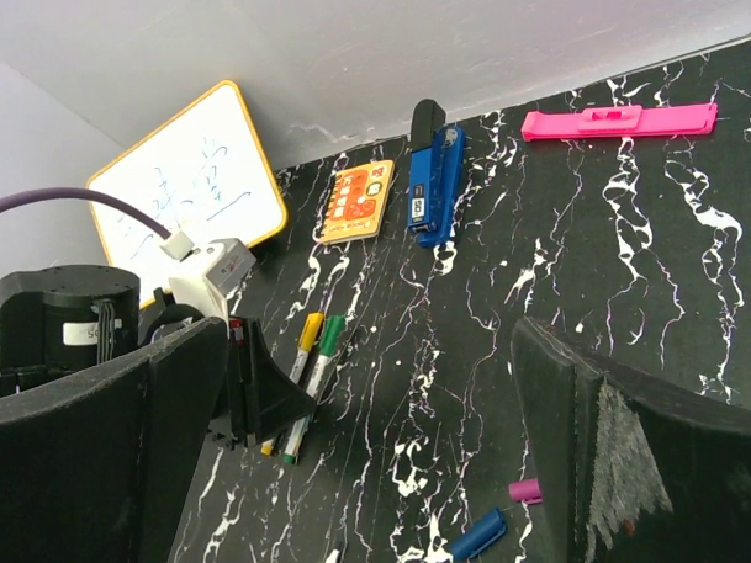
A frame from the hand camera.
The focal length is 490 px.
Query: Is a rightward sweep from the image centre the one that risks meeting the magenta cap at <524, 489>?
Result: yes
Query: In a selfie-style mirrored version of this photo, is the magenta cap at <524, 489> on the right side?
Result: no
